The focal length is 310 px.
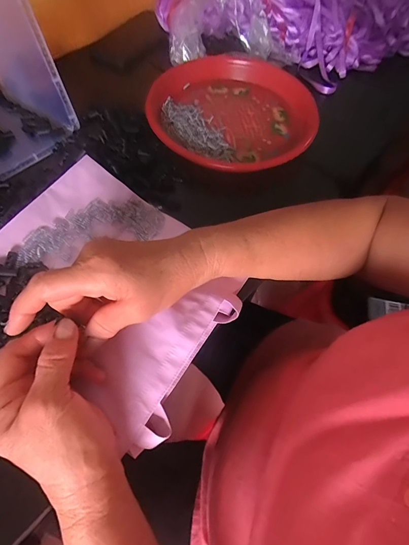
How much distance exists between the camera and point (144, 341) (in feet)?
0.945

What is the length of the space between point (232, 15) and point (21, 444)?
0.626 metres

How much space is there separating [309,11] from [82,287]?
571mm

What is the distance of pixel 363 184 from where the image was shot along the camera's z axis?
125.2 centimetres

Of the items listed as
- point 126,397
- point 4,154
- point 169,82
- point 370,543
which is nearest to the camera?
point 370,543

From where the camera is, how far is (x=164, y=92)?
1.536ft

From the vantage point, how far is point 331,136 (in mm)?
1047

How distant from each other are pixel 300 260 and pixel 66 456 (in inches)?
9.63

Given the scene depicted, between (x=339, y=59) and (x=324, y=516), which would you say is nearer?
(x=324, y=516)

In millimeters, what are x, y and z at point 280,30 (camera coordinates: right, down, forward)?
(123, -392, 507)

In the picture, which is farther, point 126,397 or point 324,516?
point 126,397

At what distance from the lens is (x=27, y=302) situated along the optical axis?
218 millimetres

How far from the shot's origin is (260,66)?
483 mm

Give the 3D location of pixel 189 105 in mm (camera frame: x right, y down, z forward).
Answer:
(-23, -249, 466)

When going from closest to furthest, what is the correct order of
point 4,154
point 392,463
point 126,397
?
point 392,463 → point 126,397 → point 4,154

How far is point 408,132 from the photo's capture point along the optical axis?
92.3 cm

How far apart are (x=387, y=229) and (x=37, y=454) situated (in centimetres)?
33.9

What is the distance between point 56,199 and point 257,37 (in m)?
0.407

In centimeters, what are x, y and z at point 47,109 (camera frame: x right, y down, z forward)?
(-21.1, -22.0, 42.2)

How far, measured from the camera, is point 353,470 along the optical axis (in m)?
0.198

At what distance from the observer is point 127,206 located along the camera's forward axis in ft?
1.217

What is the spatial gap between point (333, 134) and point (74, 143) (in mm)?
908
